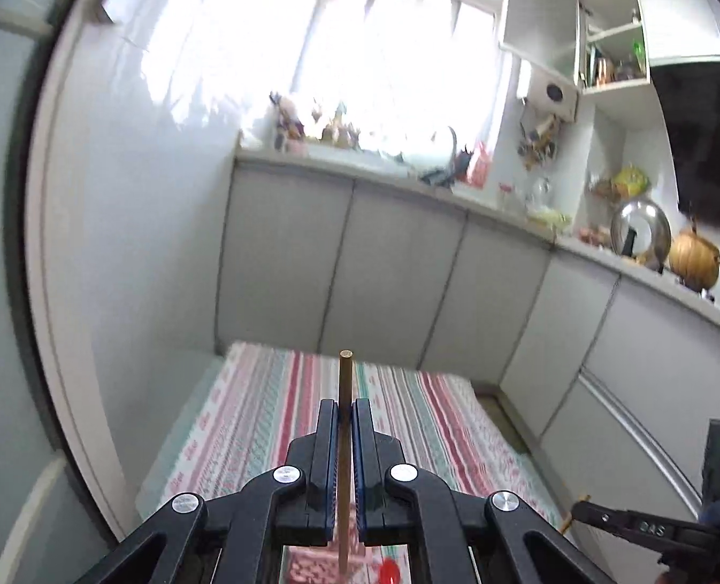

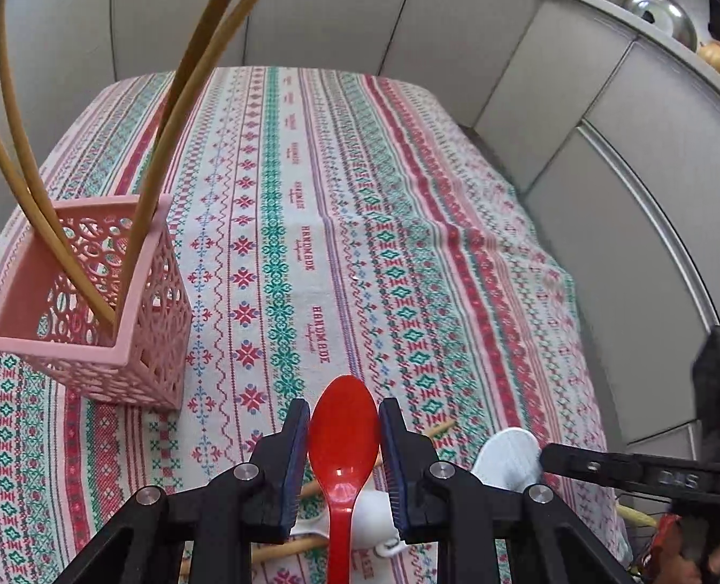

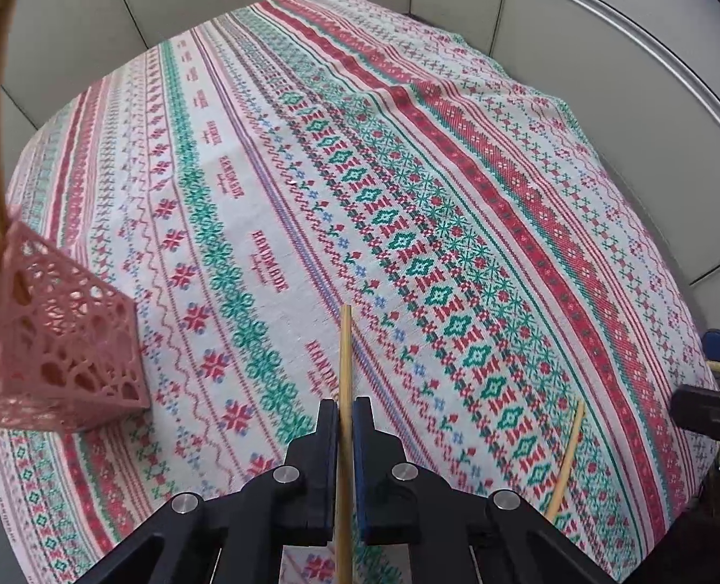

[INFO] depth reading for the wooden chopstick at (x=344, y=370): 14.6 centimeters.
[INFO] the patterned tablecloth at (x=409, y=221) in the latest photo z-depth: 17.9 centimeters.
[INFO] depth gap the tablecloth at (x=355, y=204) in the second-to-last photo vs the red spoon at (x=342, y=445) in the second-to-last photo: 19.2 centimeters.
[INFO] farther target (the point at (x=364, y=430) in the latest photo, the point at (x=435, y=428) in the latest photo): The point at (x=435, y=428) in the latest photo.
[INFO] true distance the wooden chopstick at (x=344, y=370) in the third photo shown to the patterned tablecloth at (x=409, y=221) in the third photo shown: 8.9 centimeters.
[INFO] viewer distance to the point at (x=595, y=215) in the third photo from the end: 136.5 centimeters.
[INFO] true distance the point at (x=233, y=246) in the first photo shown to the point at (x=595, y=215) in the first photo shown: 170.7 centimeters.
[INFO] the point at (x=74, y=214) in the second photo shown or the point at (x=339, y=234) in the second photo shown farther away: The point at (x=339, y=234) in the second photo shown.
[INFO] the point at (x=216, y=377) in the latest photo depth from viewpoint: 14.9 centimeters.
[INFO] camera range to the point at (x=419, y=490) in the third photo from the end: 6.7 centimeters.
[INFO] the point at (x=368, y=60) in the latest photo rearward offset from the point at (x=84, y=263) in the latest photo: 8.2 centimeters.
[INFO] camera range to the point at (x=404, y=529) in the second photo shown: 6.0 centimeters.
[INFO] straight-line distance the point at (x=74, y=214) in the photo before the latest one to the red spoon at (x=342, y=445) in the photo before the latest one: 15.9 centimeters.
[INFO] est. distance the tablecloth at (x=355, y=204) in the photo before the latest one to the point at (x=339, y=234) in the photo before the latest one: 5.0 centimeters.
